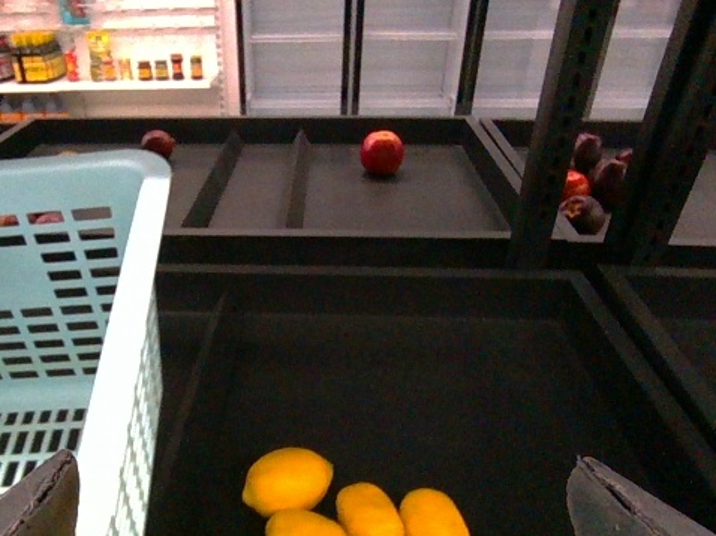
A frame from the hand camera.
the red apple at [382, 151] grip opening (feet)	0.3
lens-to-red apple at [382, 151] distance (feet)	4.5
